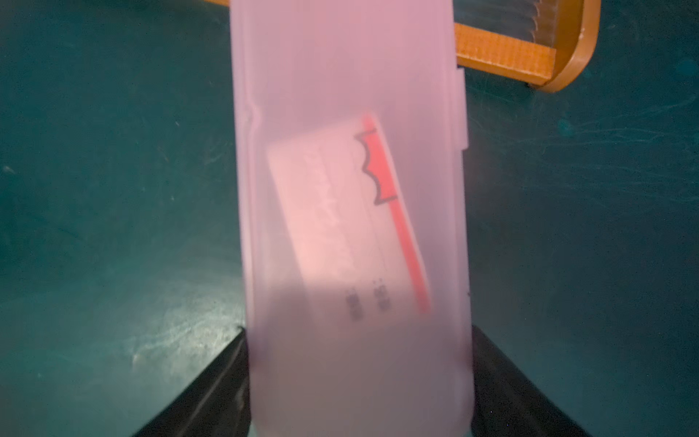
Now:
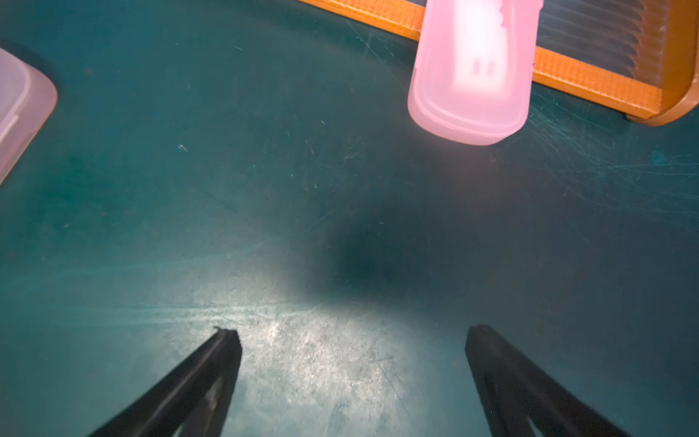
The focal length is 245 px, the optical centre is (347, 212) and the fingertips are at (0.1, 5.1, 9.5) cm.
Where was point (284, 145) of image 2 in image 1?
[132, 155]
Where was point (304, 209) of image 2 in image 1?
[159, 227]
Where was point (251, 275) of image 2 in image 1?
[100, 308]
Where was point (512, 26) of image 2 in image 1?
out of view
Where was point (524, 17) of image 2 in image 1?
out of view
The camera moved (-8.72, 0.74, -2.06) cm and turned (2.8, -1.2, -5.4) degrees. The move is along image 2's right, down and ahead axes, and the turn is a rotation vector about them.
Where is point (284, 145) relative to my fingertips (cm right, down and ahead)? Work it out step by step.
In image 1: (132, 155)
Lens distortion: small
Corrected for the turn = (132, 155) rotated by (-2.8, 1.2, 5.4) degrees = (149, 149)
Disparity in x = 149 - 284 = -135 px
Pixels from centre = 149 - 347 = -198 px
Depth = (focal length · move right - pixels from centre · move ahead) / disparity = (245 · (-8.72) - (-198) · (-2.06)) / (-135) = (-2136.4 - 407.88) / (-135) = -2544.28 / (-135) = 18.8 cm
Right of the camera ≈ -4.9 cm
Down from the camera ≈ -4.8 cm
From the fingertips = (right, down, depth) - fingertips = (-4.9, -4.8, 18.8) - (0.1, 5.1, 9.5) = (-5.0, -9.9, 9.3) cm
Would closing now pinch that exact spot? no
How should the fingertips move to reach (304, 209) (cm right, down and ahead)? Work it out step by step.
In image 1: (159, 227)
Lens distortion: small
Corrected for the turn = (159, 227) rotated by (-2.8, 1.2, 5.4) degrees = (165, 221)
Disparity in x = 165 - 304 = -139 px
Pixels from centre = 165 - 347 = -182 px
Depth = (focal length · move right - pixels from centre · move ahead) / disparity = (245 · (-8.72) - (-182) · (-2.06)) / (-139) = (-2136.4 - 374.92) / (-139) = -2511.32 / (-139) = 18.1 cm
Right of the camera = (x - centre x) · depth / focal length = (304 - 347) · 18.1 / 245 = -3.2 cm
Down from the camera = (y - centre y) · depth / focal length = (209 - 212) · 18.1 / 245 = -0.2 cm
From the fingertips = (right, down, depth) - fingertips = (-3.2, -0.2, 18.1) - (0.1, 5.1, 9.5) = (-3.3, -5.3, 8.6) cm
Would closing now pinch that exact spot? no
